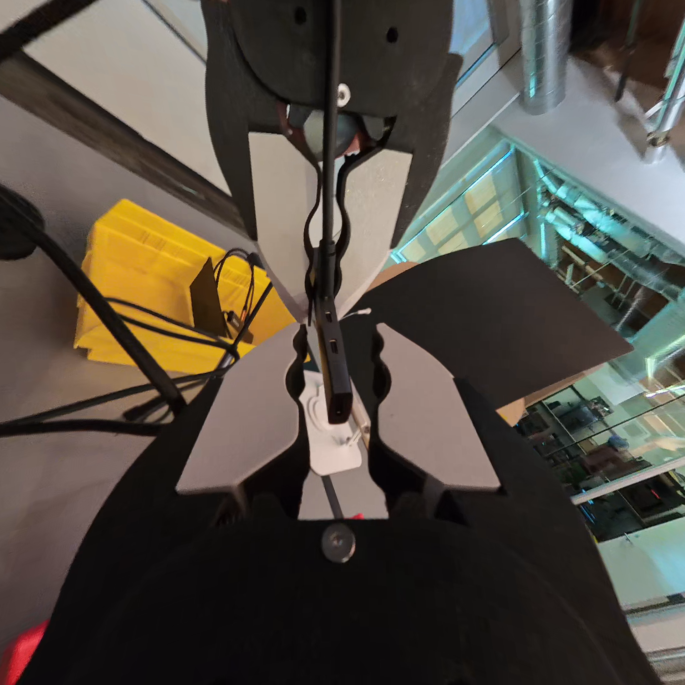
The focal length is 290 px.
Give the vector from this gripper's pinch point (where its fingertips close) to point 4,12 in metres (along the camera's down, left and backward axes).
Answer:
(-1.842, 1.895, -1.465)

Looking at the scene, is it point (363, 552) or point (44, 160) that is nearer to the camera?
point (363, 552)

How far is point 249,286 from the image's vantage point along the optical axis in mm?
581

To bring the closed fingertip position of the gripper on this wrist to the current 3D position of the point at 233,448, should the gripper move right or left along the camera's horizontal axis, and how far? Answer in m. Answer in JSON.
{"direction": "left", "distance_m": 0.026}

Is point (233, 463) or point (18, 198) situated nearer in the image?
point (233, 463)

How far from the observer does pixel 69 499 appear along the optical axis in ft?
0.834

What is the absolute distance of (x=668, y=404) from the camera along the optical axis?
3938 mm

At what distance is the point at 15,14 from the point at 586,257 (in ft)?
21.921

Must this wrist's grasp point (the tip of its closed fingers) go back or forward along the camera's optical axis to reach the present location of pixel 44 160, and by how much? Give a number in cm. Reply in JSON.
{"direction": "forward", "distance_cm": 31.7}

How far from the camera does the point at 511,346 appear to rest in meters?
0.452

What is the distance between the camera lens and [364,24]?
3.64 inches

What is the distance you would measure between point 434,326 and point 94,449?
47.3 cm

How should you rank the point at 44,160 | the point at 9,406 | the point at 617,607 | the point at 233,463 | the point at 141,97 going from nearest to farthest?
the point at 617,607 < the point at 233,463 < the point at 9,406 < the point at 44,160 < the point at 141,97

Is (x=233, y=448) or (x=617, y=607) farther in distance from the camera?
(x=233, y=448)

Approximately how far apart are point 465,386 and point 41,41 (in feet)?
10.085

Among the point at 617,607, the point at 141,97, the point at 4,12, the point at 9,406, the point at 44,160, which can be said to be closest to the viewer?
the point at 617,607

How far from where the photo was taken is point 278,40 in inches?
3.61

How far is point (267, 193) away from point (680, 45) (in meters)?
3.123

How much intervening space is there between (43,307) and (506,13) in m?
4.064

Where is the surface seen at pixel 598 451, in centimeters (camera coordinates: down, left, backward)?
(176.6, -414.0, -464.2)

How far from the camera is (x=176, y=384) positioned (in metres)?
0.395

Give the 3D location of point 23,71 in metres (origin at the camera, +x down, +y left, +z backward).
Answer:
(-1.629, 1.919, -1.728)

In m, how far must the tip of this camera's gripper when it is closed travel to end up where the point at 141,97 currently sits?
3.004

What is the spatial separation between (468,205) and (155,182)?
13.526ft

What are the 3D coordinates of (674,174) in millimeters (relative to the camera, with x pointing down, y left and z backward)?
(-1213, -2394, -2072)

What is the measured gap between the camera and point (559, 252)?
4971 millimetres

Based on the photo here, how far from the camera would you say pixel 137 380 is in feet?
1.191
